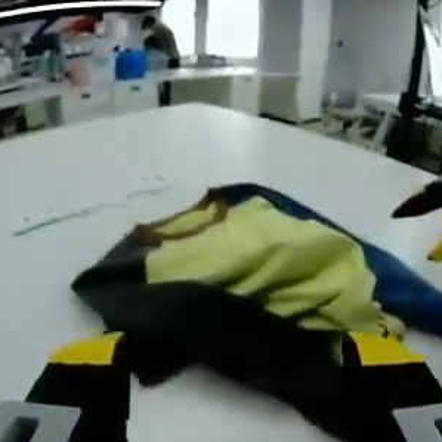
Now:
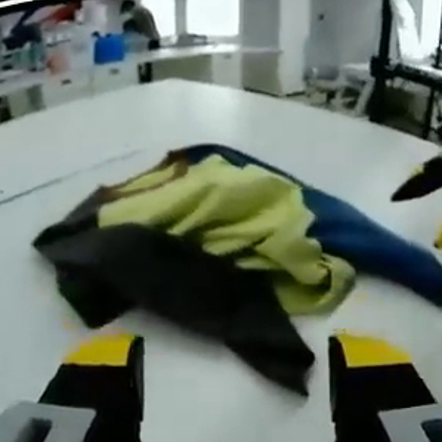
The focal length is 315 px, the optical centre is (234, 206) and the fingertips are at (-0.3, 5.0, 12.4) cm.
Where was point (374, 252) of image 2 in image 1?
[423, 308]
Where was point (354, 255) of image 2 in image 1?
[404, 311]
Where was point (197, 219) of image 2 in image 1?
[262, 278]
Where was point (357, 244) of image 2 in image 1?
[407, 300]
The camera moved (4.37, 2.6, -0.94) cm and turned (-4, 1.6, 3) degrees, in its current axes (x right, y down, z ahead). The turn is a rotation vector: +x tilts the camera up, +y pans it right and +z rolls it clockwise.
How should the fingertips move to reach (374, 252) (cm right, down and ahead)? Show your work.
Same point in image 1: (423, 308)
Lens distortion: too large to triangulate
Estimated depth ≈ 24.9 cm
Right of the camera ≈ 12.0 cm
Down from the camera ≈ 3.9 cm
From the fingertips = (right, down, depth) - fingertips = (12.0, 3.9, 24.9) - (-0.3, 5.0, 12.4) = (12.3, -1.1, 12.5) cm
Is that point where the fingertips would close? no
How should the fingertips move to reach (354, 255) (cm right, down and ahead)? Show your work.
Same point in image 1: (404, 311)
Lens distortion: too large to triangulate
Estimated depth ≈ 25.5 cm
Right of the camera ≈ 10.3 cm
Down from the camera ≈ 4.2 cm
From the fingertips = (right, down, depth) - fingertips = (10.3, 4.2, 25.5) - (-0.3, 5.0, 12.4) = (10.6, -0.8, 13.1) cm
Is that point where the fingertips would close? no
